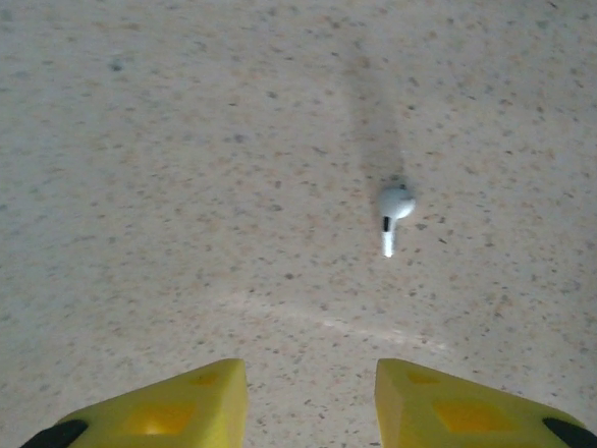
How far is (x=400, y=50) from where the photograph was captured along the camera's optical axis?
6.72 inches

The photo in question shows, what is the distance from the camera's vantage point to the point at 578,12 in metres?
0.154

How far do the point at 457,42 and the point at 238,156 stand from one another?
0.110 metres

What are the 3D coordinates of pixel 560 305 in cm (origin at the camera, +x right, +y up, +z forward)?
(12.3, -3.8, 18.3)

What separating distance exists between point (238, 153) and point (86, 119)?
0.282 ft

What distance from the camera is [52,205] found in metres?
0.229

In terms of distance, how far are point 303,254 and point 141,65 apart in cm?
12.3

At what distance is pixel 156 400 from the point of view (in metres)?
0.070

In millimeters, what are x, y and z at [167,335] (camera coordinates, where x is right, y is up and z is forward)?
(-77, -66, 235)

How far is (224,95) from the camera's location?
192 millimetres

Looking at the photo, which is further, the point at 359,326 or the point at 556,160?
the point at 359,326

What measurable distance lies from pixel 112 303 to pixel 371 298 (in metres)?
0.153

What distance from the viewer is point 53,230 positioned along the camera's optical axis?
0.234 meters

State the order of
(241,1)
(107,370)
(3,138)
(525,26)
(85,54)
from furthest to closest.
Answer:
(107,370) → (3,138) → (85,54) → (241,1) → (525,26)

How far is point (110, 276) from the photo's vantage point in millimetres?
233

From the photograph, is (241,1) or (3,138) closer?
(241,1)

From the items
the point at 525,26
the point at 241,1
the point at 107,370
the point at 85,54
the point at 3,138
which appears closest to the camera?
the point at 525,26

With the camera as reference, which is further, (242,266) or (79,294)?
(79,294)

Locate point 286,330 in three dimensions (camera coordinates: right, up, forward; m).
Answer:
(-0.006, -0.058, 0.217)

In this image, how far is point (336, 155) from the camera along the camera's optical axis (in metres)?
0.188

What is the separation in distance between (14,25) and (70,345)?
186mm

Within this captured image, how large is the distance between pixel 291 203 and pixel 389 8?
0.096m

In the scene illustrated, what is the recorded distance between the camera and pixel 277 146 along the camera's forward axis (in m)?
0.193
